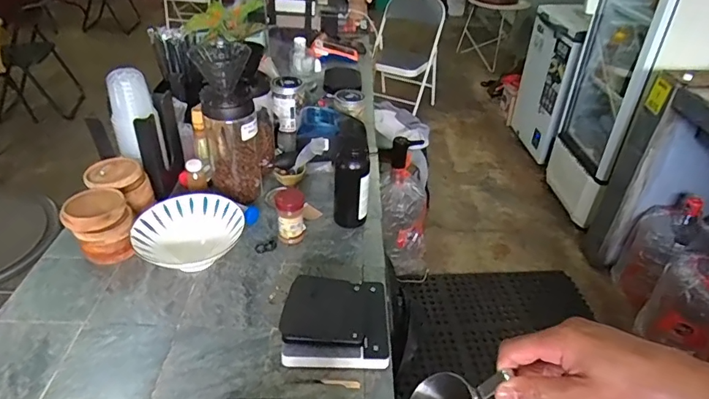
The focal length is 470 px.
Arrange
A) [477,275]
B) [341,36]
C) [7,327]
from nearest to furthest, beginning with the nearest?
[7,327] < [341,36] < [477,275]

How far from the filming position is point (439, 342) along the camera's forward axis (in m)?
1.810

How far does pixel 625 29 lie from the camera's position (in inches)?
91.10

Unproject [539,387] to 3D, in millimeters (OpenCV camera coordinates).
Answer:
(143, 145, 362)

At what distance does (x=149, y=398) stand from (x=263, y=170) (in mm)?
536

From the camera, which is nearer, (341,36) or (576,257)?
(341,36)

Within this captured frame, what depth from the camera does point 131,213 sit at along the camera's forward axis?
0.857 m

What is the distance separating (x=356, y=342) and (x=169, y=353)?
284 millimetres

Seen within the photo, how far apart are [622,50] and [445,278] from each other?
60.85 inches

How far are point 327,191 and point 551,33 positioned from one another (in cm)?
201.7

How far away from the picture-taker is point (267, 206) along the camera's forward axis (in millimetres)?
1002

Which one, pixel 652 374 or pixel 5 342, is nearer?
pixel 652 374

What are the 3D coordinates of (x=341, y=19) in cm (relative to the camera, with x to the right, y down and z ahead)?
(-5.5, -74.8, 195.0)

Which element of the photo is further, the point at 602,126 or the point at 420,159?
the point at 602,126

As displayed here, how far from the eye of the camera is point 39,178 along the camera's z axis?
2.356 m

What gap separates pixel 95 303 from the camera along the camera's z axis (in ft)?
2.557

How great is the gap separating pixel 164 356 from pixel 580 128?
7.815ft

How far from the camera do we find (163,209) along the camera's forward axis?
885 millimetres

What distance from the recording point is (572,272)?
2.142m

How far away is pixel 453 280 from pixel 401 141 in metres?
0.678

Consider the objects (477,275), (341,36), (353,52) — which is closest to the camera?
(353,52)

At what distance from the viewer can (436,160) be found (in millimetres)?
2748

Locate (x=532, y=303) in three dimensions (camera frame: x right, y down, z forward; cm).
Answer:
(75.1, 43.8, 198.5)
